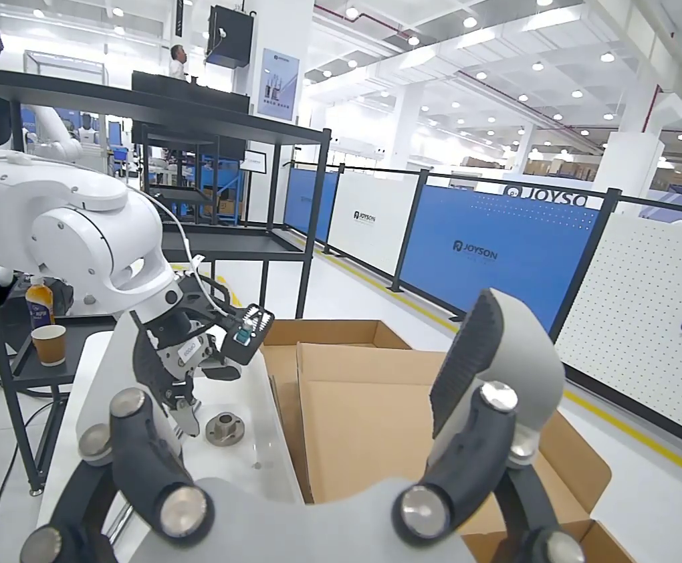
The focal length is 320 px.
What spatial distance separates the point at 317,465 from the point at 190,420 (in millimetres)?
164

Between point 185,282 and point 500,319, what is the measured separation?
337mm

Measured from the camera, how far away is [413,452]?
361 mm

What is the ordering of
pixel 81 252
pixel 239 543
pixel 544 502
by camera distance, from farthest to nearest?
pixel 81 252 → pixel 544 502 → pixel 239 543

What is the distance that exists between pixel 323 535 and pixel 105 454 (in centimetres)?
5.2

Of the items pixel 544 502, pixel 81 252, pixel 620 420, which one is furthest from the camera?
pixel 620 420

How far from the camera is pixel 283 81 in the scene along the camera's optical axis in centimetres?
224.4

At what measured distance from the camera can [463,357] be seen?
9.6 centimetres

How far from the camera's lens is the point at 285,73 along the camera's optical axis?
7.315 feet

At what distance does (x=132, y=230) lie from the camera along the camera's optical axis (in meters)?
0.299

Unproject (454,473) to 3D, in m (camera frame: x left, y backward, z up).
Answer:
(-0.022, -0.066, -0.038)

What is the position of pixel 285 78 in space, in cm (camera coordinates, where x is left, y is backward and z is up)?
(41.1, -224.4, 149.1)

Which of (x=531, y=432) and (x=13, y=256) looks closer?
(x=531, y=432)

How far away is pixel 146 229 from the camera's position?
316 millimetres

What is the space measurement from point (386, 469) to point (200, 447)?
230 mm

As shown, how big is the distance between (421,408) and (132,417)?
1.314 ft

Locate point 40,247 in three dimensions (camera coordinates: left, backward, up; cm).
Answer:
(27.3, -26.3, 3.0)

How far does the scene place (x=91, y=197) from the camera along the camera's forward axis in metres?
0.268

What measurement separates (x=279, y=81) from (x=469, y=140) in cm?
403.6

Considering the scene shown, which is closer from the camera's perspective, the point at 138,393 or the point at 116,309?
the point at 138,393

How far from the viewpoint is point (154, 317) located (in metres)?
0.325

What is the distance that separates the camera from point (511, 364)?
3.21 inches

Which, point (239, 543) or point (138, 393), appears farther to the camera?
point (138, 393)
